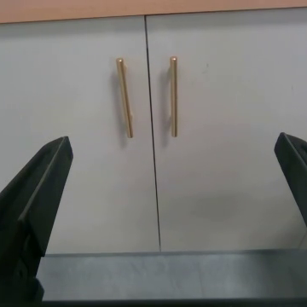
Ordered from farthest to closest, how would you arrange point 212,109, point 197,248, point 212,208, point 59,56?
point 197,248 > point 212,208 > point 212,109 > point 59,56

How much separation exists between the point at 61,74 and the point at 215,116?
24.5cm

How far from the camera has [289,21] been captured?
1.166ft

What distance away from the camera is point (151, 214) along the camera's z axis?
2.091 feet

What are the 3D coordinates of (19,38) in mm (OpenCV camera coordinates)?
(-178, -152, 367)

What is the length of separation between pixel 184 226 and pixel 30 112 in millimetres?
428

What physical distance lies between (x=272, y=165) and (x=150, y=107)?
272 mm

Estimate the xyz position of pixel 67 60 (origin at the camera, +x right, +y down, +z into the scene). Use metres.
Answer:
(-0.120, -0.129, 0.388)

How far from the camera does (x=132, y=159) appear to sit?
51.9 cm

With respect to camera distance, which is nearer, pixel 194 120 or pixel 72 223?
pixel 194 120

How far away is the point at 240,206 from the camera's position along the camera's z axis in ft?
2.046

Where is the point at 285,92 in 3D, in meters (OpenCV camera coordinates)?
(0.203, -0.094, 0.428)

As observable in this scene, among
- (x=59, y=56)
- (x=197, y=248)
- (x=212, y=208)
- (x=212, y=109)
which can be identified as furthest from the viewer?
(x=197, y=248)

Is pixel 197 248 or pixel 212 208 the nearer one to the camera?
pixel 212 208

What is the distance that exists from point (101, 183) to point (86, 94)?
203 millimetres

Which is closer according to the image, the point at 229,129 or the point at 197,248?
the point at 229,129

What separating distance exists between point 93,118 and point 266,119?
28.5cm

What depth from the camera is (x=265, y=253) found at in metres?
0.852

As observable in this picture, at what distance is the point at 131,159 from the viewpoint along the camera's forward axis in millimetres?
518

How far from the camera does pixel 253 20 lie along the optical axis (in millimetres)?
353

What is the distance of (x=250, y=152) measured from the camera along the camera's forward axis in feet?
1.679

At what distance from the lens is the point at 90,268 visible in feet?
2.743

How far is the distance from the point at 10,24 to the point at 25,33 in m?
0.019
